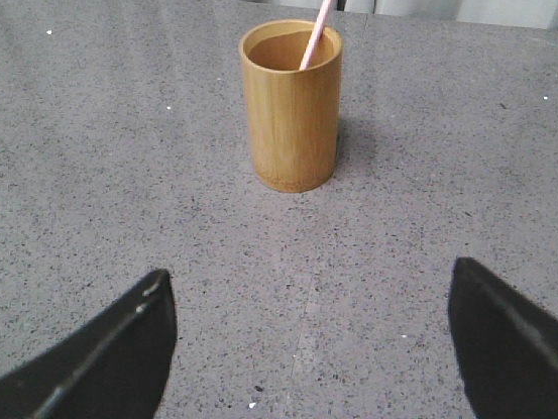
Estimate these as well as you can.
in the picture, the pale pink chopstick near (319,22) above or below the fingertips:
Above
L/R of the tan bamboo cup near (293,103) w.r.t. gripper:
Left
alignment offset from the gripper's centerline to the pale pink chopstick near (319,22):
Right by 3 mm and up by 37 mm
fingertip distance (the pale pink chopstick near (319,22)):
322 mm
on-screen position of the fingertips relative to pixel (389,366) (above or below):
Above
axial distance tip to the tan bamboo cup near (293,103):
268 mm
